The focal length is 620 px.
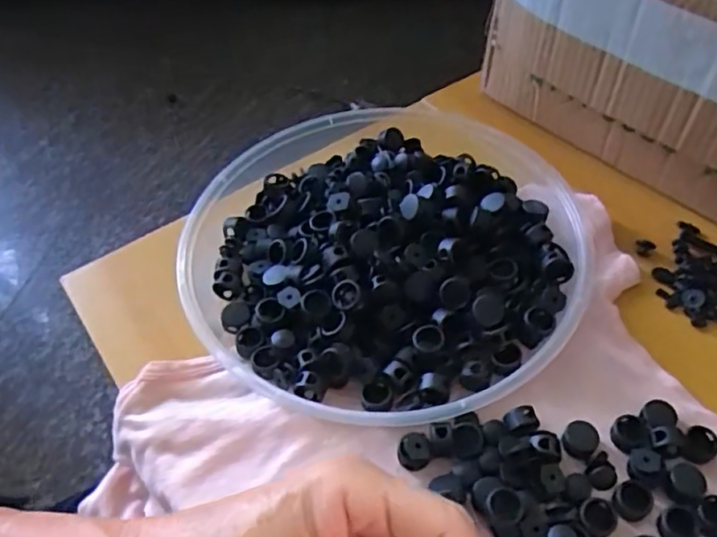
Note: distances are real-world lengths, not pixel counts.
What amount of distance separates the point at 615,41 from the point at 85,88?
4.261 ft

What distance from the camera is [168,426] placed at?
0.333 metres

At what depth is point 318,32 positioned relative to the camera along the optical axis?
4.780ft

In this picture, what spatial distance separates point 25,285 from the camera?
1053mm

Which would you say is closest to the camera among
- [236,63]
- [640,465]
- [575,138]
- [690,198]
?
[640,465]

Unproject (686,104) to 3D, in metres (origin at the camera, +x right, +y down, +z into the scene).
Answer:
(0.193, -0.097, 0.359)

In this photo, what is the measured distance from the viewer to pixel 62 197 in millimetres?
1170

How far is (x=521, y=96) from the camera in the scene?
0.468 meters

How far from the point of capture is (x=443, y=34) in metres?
1.458

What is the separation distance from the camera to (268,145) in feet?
1.389

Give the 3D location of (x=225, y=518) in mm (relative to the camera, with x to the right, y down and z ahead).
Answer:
(-47, 89, 226)

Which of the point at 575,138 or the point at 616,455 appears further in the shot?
the point at 575,138

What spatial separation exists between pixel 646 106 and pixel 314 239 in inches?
8.80

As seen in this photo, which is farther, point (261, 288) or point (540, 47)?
point (540, 47)

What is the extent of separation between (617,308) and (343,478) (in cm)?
21.7

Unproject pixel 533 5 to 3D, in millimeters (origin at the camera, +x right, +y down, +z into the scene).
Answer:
(114, -171, 398)

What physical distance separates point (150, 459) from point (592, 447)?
0.226m

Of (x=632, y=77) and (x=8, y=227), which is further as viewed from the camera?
(x=8, y=227)

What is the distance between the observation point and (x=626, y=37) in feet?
1.177

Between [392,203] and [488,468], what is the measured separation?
163 millimetres

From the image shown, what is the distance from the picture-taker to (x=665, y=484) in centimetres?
30.0

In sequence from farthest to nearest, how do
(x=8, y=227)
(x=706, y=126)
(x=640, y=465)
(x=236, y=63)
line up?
(x=236, y=63), (x=8, y=227), (x=706, y=126), (x=640, y=465)

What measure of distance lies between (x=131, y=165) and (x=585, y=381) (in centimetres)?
108.1
